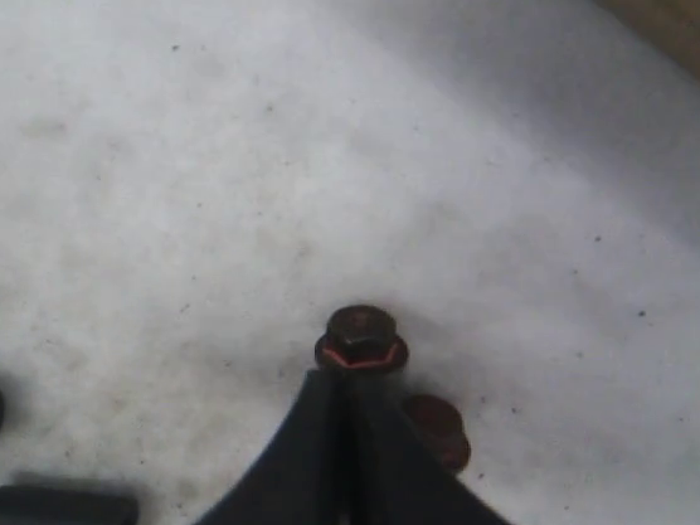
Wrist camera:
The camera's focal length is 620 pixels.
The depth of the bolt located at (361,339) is 13.5 centimeters.
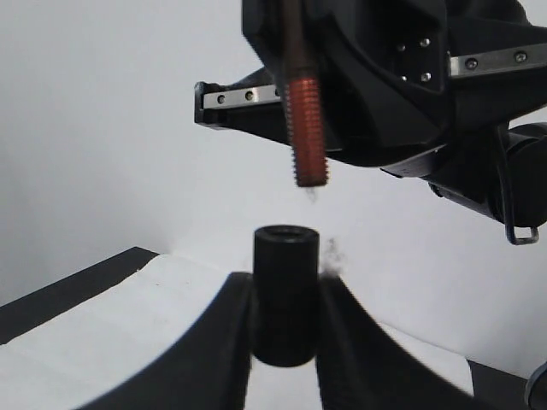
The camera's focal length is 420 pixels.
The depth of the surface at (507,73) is 13.8 centimeters.
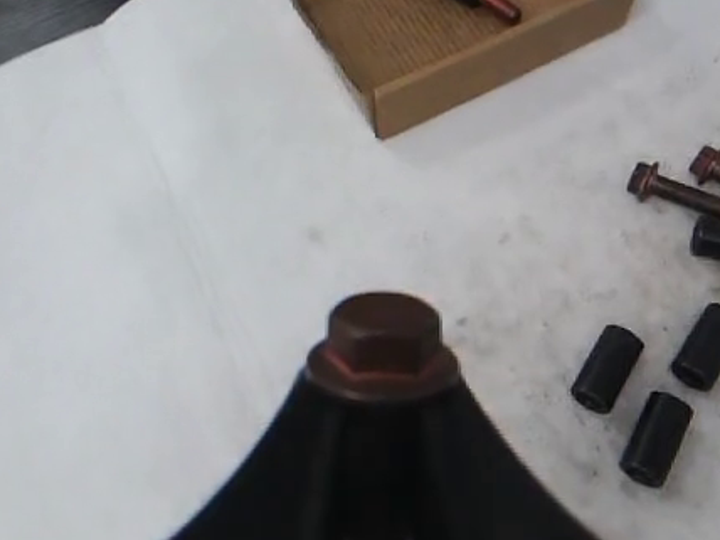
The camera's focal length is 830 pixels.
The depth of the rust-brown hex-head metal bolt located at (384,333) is 10.8 centimeters.
